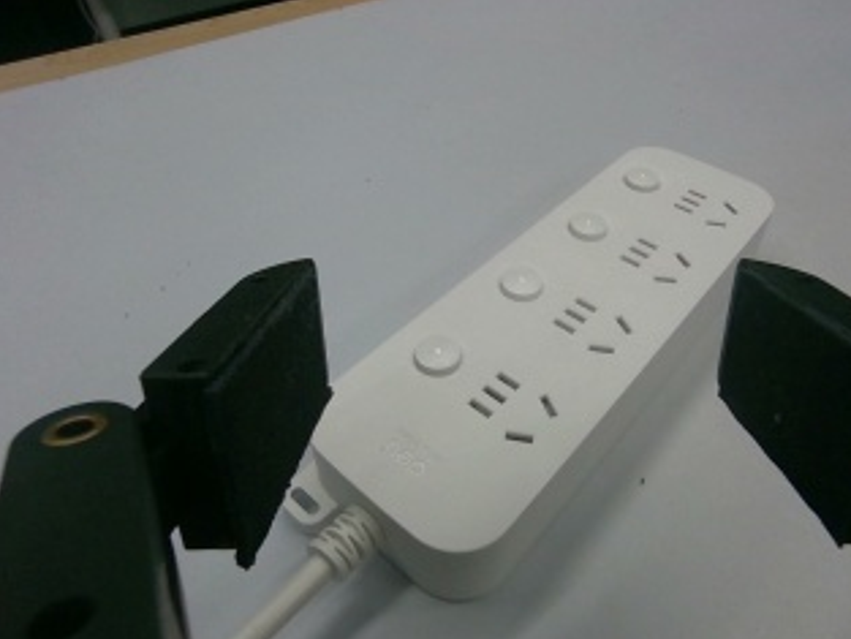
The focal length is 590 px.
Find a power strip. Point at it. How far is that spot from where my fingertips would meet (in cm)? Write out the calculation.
Where the fingertips would meet: at (510, 298), depth: about 10.8 cm
Power strip: at (477, 414), depth: about 16.7 cm
Forward = object depth - fingertip depth = 16.7 - 10.8 = 5.9 cm
Right of the fingertips: about -0.7 cm
Down from the fingertips: about 3.0 cm
Straight-line distance = sqrt(forward^2 + right^2 + down^2) = sqrt(5.9^2 + (-0.7)^2 + 3.0^2) = 6.7 cm
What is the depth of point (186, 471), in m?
0.076
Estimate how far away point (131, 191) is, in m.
0.296
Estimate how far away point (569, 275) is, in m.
0.209
